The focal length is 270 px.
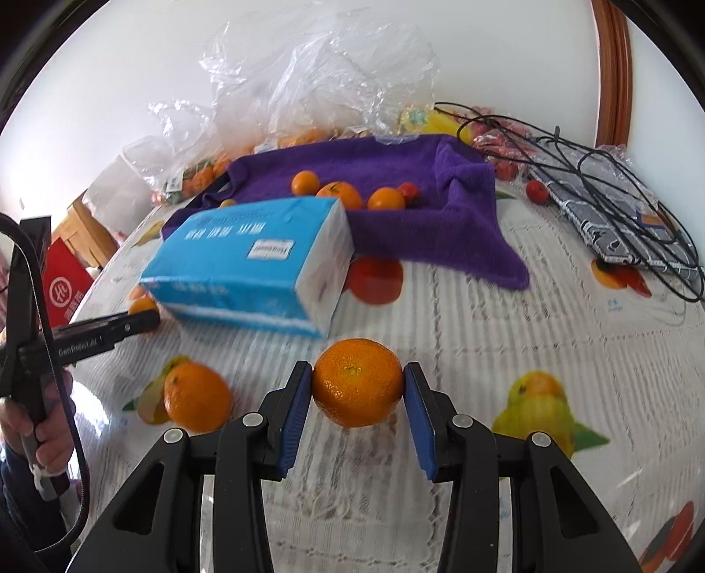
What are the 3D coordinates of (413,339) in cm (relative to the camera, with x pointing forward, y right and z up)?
(16.1, 3.3, -2.4)

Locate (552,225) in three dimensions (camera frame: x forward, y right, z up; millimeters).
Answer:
(205, 187, 72)

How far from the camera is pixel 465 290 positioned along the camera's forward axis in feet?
0.582

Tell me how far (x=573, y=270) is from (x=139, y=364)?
378mm

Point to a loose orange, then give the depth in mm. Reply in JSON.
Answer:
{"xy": [197, 397], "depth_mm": 119}

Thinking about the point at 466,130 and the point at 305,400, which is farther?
the point at 466,130

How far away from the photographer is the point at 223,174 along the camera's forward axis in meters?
0.350

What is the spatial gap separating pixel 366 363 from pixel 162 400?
16.4 cm

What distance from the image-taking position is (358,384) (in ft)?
0.311

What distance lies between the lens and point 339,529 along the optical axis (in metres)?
0.093

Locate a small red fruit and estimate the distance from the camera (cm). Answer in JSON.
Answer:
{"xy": [538, 191], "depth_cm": 22.6}

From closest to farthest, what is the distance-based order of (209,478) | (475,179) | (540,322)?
(209,478), (540,322), (475,179)

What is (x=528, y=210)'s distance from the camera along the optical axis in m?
0.223

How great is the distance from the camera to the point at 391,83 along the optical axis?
0.258 m

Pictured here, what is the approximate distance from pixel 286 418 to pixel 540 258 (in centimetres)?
21.3

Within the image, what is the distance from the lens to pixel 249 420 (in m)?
0.073

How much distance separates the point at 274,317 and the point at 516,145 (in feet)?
1.056

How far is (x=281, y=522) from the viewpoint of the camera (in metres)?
0.097
